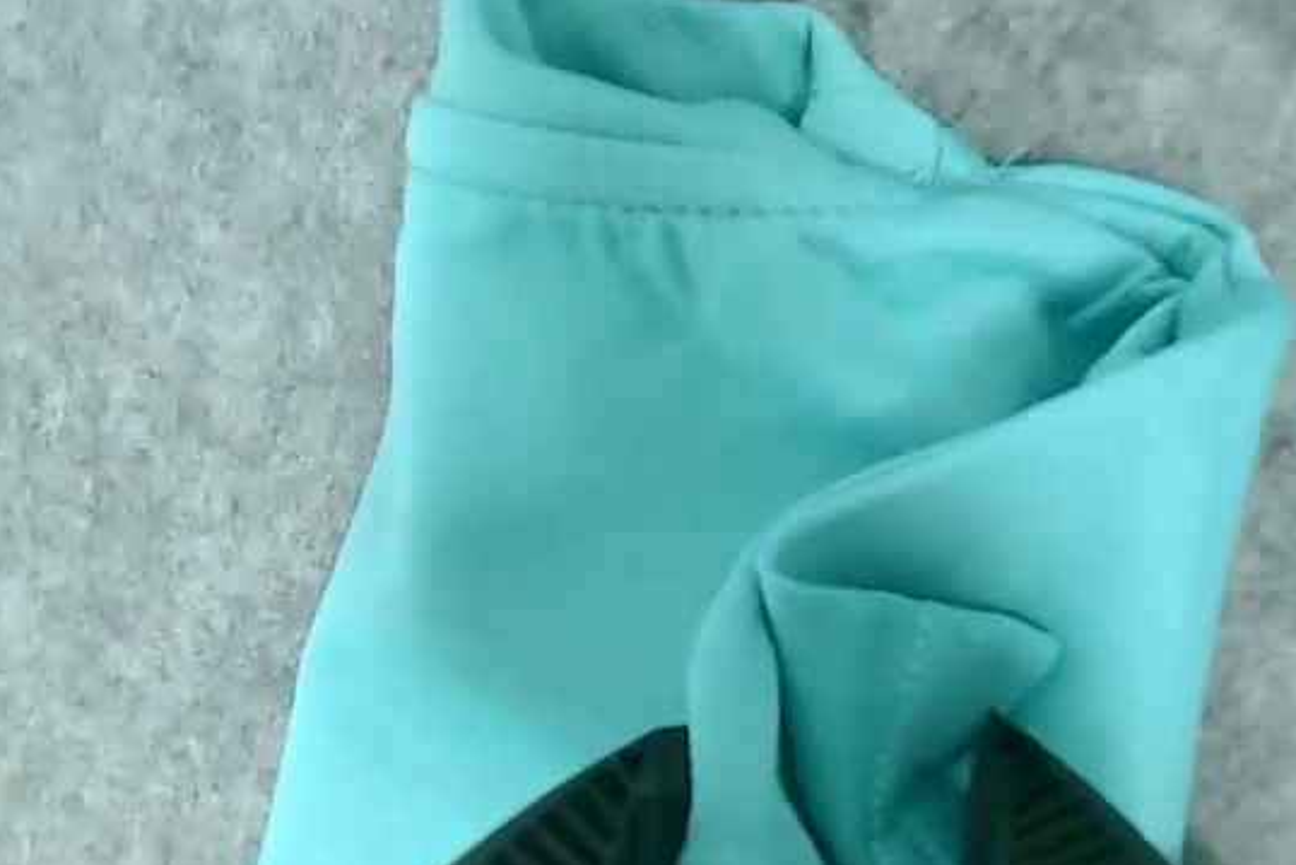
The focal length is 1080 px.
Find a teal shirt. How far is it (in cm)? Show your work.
Pixel: (820, 437)
Edge pixels: (360, 506), (1206, 688)
Size in the image = sqrt((1206 - 360)^2 + (688 - 506)^2) = 865 px
True size: about 12.1 cm
Distance = focal length * true size / size in the image = 1080 * 12.1 / 865 = 15.1 cm
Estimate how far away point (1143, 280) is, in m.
0.130
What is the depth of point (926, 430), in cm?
13.5
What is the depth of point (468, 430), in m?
0.146
